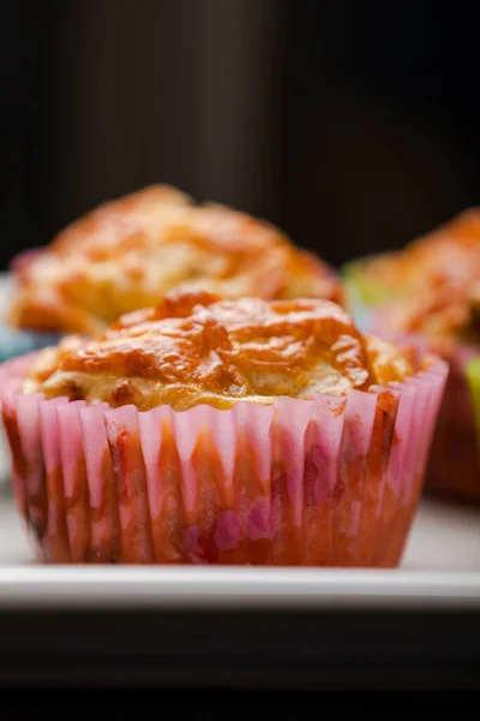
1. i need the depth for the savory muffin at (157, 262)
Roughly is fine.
33 centimeters.
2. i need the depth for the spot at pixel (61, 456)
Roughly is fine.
23 centimeters.
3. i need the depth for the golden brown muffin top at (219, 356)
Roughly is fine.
23 centimeters.
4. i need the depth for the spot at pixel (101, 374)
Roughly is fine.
23 centimeters.
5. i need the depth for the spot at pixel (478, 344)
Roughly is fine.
29 centimeters.
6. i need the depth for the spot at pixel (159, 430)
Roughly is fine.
23 centimeters.
